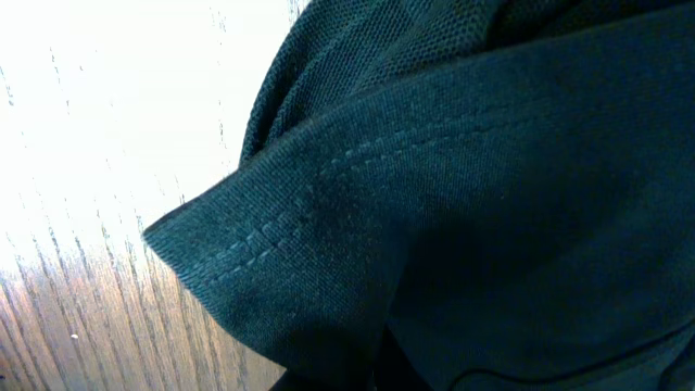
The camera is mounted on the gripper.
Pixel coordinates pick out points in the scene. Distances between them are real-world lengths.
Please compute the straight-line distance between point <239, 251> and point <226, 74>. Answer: 41 mm
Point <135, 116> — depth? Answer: 82 mm
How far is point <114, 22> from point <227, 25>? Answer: 24 mm
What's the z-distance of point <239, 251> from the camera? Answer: 62 mm
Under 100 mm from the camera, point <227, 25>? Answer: Yes
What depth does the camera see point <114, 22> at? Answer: 74 mm
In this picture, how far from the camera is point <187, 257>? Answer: 62 mm
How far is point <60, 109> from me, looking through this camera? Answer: 80 mm
